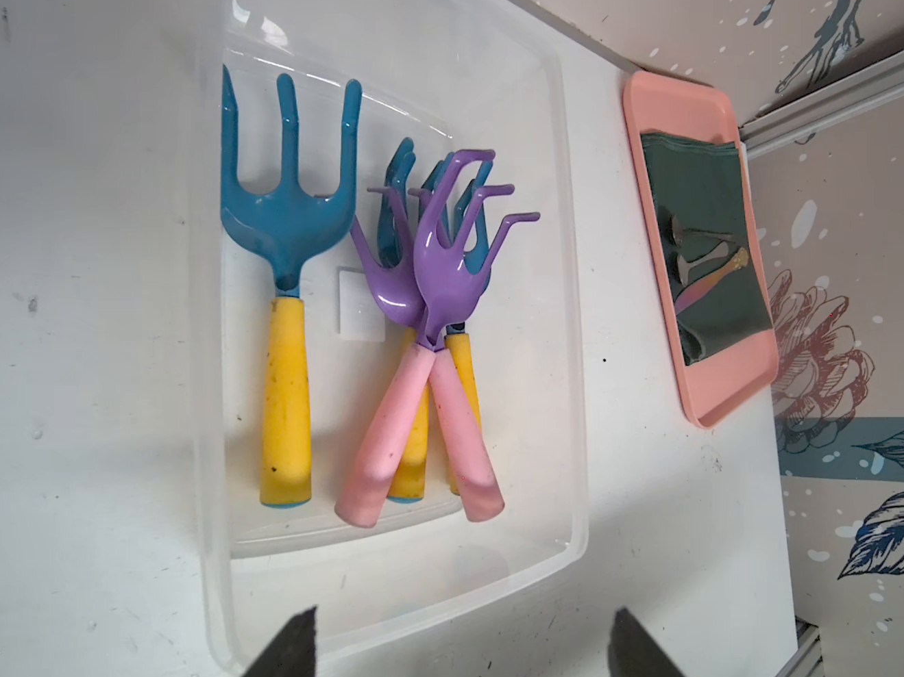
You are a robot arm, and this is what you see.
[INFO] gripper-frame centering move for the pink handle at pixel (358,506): left: 5.7 centimetres, then down: 8.9 centimetres
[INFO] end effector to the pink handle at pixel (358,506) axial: 13.3 centimetres
